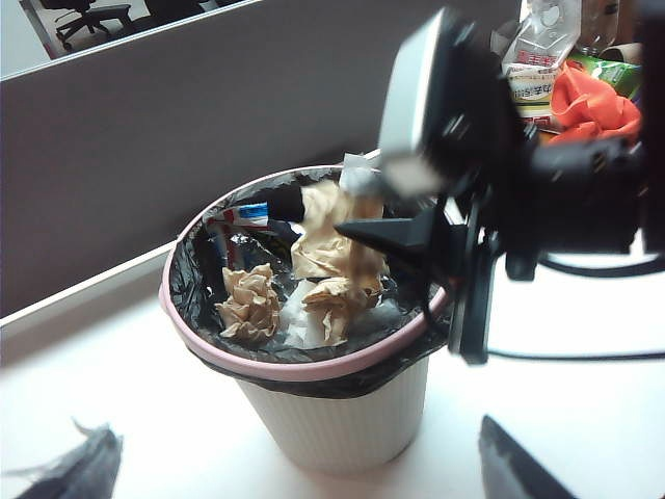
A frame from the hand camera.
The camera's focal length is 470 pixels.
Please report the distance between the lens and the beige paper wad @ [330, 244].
38.1 cm

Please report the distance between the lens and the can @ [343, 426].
42.5 cm

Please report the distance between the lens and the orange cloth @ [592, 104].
82.7 cm

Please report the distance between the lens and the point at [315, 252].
38.1 cm

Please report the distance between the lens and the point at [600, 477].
48.7 cm

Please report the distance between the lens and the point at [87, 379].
66.9 cm

